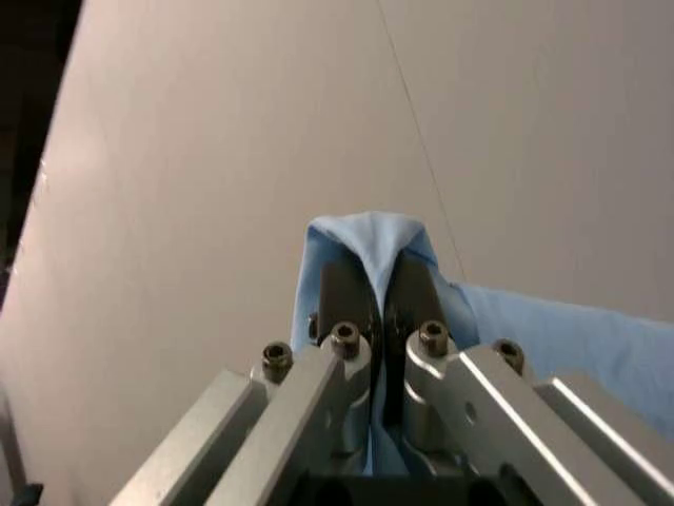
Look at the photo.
> Estimate the distance between the camera and pixel (449, 267).
Roughly 0.548 m.
> What's the length of the vector from pixel (449, 267) to pixel (499, 281)?
Roughly 0.077 m.
> Camera-to-pixel (499, 281) range?
Roughly 0.502 m.
